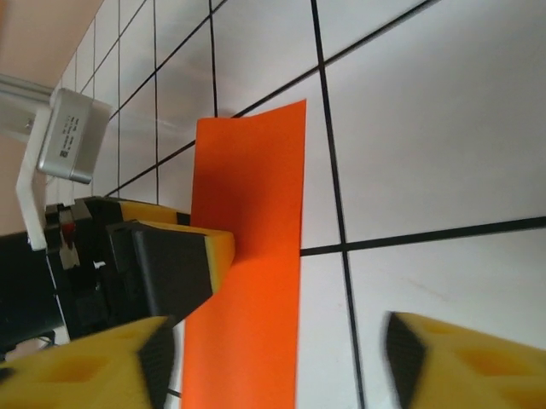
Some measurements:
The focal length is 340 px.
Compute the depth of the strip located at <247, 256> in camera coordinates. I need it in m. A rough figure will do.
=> 0.22m
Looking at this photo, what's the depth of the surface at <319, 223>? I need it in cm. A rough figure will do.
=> 18cm
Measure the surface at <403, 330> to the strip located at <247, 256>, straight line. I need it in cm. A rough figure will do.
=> 14cm
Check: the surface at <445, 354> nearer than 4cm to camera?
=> no
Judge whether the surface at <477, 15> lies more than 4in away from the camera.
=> yes
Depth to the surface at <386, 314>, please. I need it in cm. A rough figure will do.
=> 15cm
